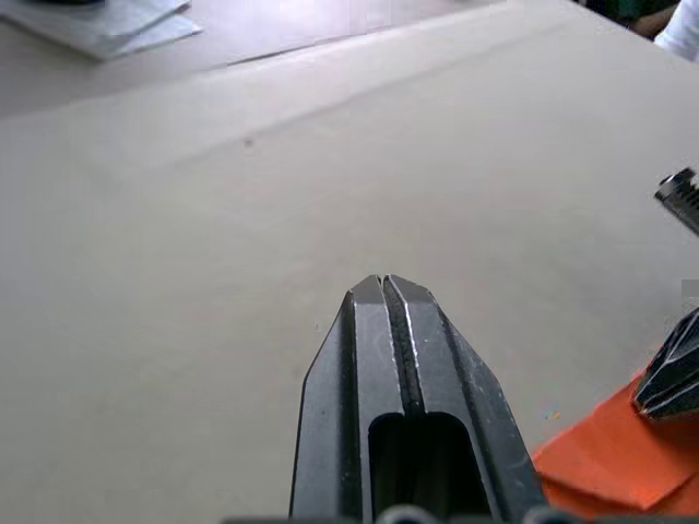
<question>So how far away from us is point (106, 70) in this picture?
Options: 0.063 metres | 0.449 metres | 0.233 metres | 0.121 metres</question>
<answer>0.233 metres</answer>
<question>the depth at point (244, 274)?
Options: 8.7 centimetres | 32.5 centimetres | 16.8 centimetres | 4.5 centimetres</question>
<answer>16.8 centimetres</answer>
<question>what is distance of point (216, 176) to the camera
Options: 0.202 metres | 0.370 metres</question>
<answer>0.202 metres</answer>
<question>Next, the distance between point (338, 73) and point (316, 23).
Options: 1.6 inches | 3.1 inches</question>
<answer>3.1 inches</answer>
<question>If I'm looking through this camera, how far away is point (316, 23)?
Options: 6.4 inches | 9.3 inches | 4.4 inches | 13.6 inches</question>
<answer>13.6 inches</answer>
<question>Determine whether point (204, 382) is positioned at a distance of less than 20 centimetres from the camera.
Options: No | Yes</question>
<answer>Yes</answer>
